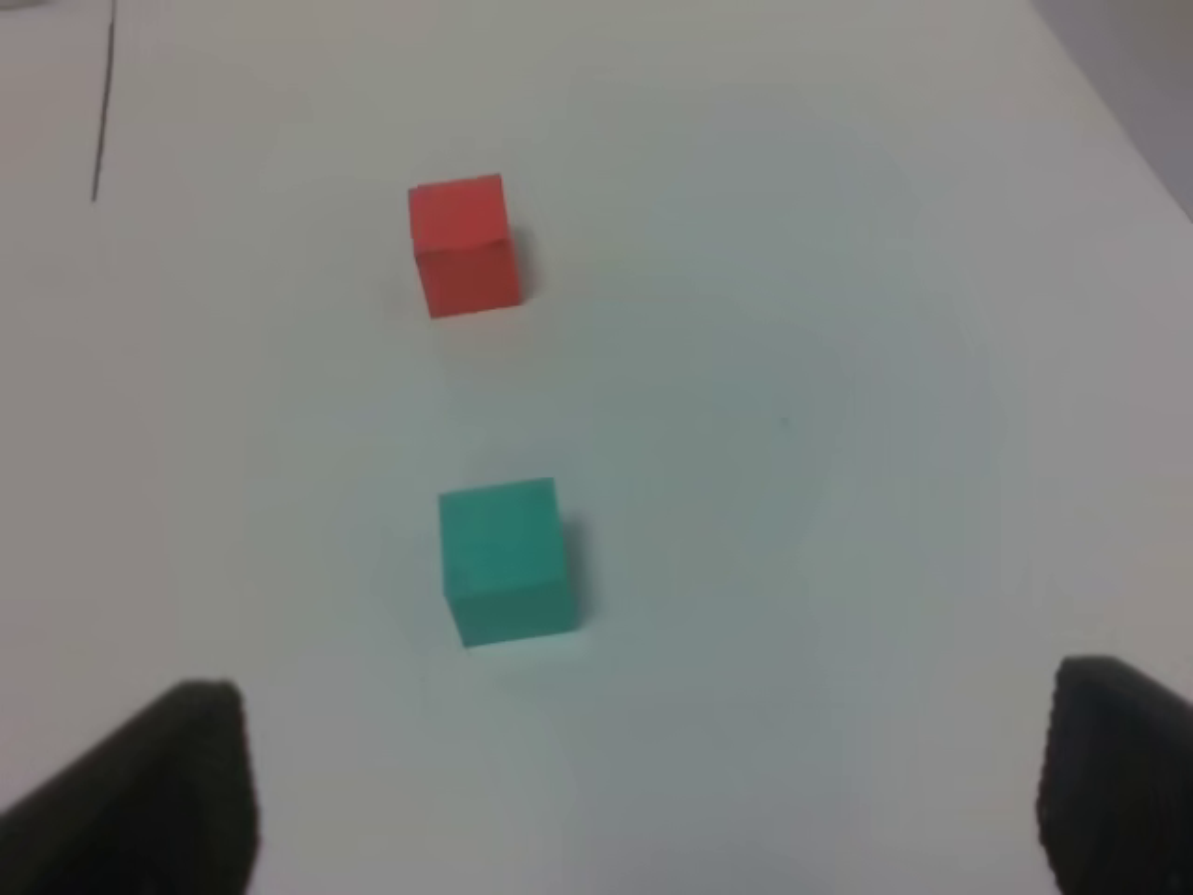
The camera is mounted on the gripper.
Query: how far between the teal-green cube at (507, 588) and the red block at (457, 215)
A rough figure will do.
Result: 17 cm
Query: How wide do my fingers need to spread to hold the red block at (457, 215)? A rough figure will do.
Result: 4 cm
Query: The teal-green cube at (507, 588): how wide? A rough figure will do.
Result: 4 cm
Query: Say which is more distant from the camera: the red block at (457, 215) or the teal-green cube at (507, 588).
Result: the red block
